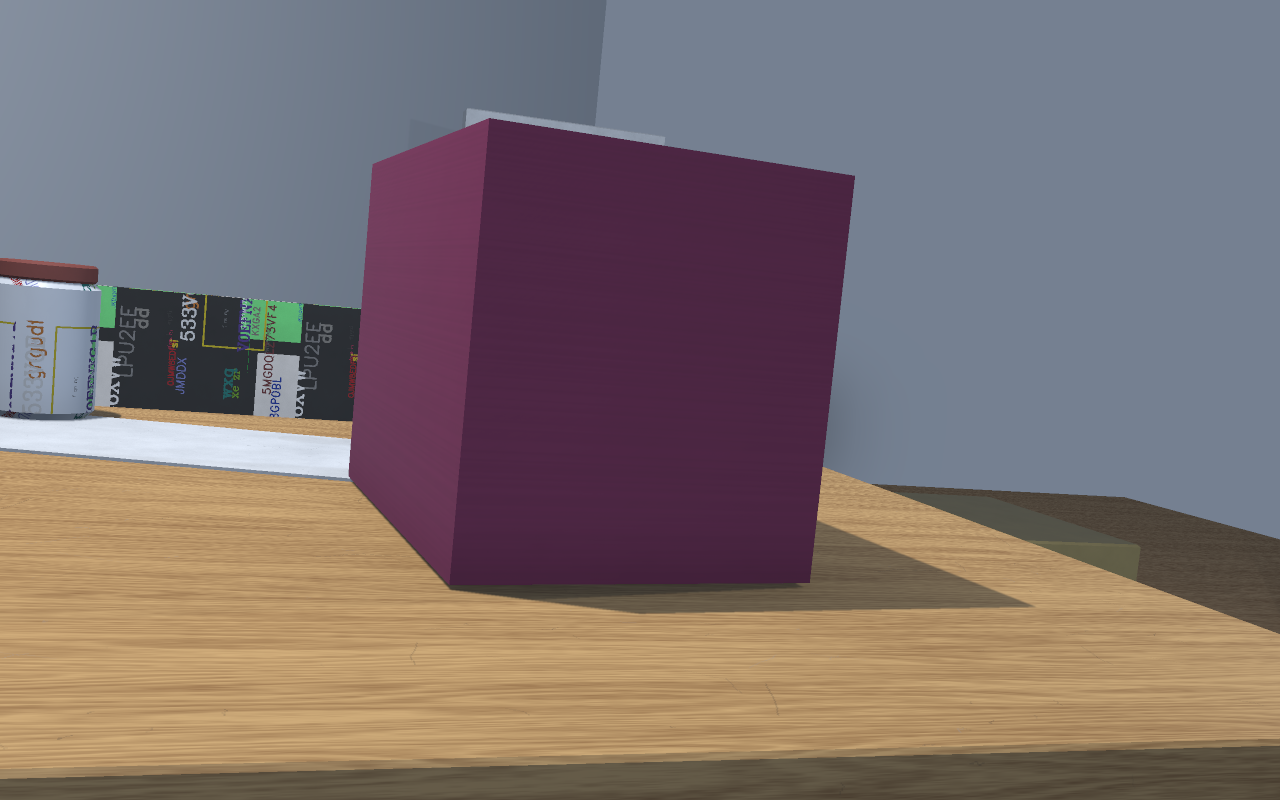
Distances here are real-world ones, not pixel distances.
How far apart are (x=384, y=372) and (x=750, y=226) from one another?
264 mm

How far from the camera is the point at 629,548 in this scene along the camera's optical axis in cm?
59.2

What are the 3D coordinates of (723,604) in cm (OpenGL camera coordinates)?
(4.1, -10.2, -58.1)

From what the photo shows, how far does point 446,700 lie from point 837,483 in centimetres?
69.4

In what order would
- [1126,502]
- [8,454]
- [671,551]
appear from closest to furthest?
[671,551]
[8,454]
[1126,502]

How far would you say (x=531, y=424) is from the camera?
22.20 inches

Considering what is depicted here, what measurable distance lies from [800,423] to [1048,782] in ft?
0.80

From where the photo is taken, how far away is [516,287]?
553 mm

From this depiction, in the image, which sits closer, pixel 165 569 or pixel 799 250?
pixel 165 569

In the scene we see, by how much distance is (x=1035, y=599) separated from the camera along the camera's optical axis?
26.02 inches

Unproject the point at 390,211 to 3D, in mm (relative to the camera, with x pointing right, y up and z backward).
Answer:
(-159, 120, -744)

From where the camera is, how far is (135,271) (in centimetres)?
351.6

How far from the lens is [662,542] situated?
0.60 meters

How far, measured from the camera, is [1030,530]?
6.574 ft

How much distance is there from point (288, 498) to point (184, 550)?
0.16m

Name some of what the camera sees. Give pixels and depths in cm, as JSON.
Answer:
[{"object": "jar", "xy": [48, 339], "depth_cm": 94.4}]

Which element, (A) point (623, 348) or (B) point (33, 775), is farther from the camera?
(A) point (623, 348)

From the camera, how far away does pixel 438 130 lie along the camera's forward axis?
15.551 ft
